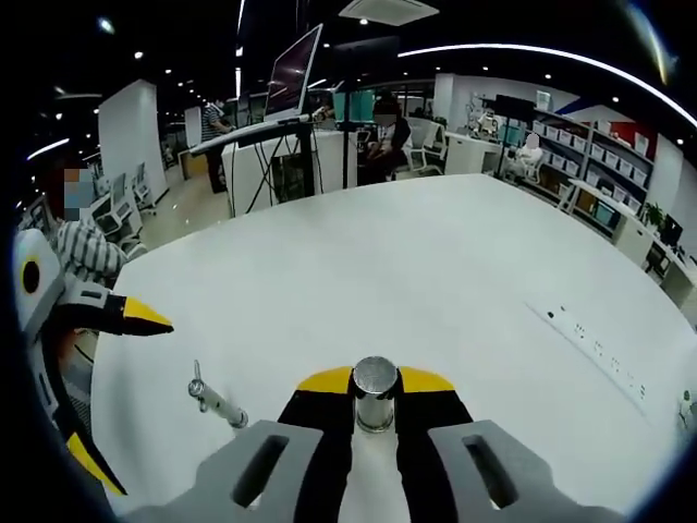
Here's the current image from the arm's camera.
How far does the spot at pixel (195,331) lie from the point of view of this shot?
19.4cm
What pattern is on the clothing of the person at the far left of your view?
Stripes
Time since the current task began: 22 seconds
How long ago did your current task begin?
Your current task began 22 seconds ago.
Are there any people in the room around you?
Yes, there are people in the background.
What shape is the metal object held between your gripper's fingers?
A cylinder
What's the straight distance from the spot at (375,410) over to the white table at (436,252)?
25.8cm
